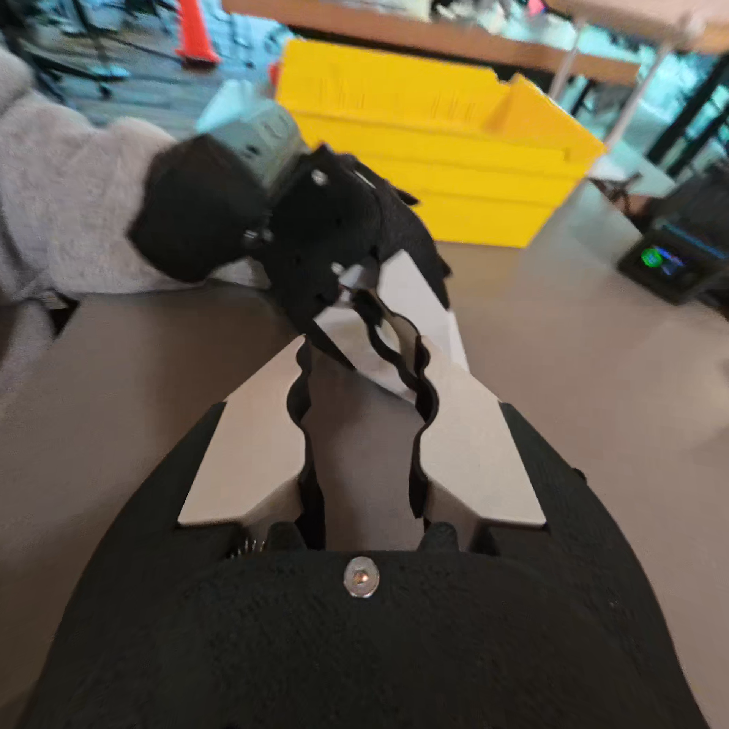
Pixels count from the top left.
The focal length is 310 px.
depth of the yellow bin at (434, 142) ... 9 in
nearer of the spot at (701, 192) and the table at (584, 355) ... the table at (584, 355)
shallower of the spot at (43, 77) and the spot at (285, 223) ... the spot at (285, 223)
